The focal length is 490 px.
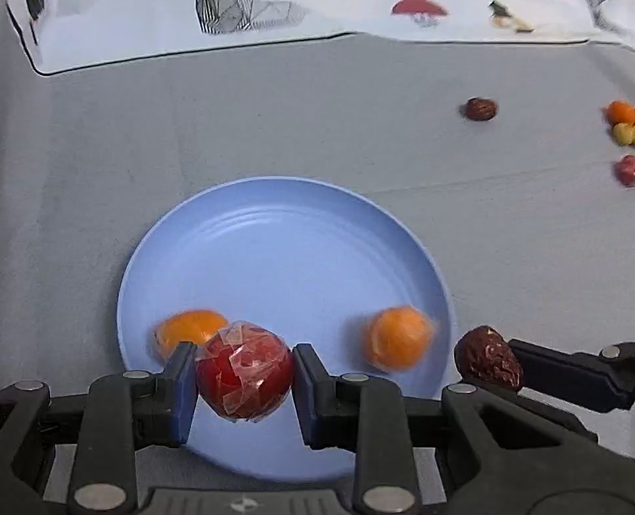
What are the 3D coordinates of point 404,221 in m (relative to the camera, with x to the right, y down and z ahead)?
(0.065, -0.026, 0.363)

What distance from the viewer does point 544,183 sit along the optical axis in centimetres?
41.5

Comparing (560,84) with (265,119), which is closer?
(265,119)

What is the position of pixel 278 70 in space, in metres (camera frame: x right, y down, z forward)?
(-0.035, -0.180, 0.447)

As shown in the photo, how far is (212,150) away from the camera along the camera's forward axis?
1.236 ft

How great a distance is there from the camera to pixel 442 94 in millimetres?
465

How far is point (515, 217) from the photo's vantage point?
1.260 feet

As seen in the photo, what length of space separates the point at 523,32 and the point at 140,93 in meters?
0.495

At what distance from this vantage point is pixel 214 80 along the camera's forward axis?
427 millimetres

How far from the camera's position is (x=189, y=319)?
0.844 ft

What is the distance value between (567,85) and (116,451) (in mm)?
616

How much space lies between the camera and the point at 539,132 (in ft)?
1.505

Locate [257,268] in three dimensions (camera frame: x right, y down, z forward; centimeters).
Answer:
(-3.8, 0.7, 31.3)

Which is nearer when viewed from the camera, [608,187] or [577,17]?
[608,187]

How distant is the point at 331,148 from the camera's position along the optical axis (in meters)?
0.397

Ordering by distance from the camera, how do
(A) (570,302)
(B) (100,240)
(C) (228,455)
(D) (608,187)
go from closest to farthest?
(C) (228,455) → (B) (100,240) → (A) (570,302) → (D) (608,187)

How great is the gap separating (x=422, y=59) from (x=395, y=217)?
0.761 ft

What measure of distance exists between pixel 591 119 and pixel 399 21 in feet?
0.843

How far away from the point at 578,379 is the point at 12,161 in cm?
38.0

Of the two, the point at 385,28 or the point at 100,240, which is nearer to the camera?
the point at 100,240

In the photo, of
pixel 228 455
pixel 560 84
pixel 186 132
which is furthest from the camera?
pixel 560 84

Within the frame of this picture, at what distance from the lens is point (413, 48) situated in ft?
1.658

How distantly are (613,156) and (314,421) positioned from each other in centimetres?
50.9
